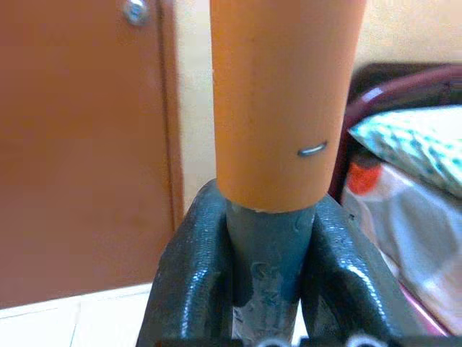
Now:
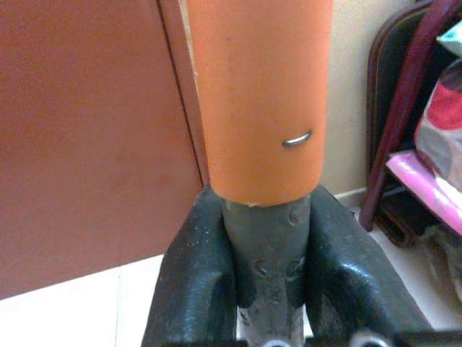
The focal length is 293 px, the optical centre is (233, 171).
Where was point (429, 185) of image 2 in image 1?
hidden
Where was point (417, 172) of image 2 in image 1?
hidden
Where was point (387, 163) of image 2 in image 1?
hidden
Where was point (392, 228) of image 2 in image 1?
hidden
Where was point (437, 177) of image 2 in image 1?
hidden
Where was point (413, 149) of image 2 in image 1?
hidden
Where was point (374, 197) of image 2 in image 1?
hidden
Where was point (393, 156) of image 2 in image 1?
hidden
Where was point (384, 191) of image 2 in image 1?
hidden
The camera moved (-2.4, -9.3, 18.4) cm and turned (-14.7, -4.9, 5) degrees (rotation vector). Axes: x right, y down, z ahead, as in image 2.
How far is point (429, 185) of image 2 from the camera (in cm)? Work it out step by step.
In image 1: hidden, so can't triangulate
Estimated depth ~ 67.0 cm
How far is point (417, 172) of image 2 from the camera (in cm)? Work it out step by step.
In image 1: hidden, so can't triangulate
Estimated depth ~ 70.3 cm
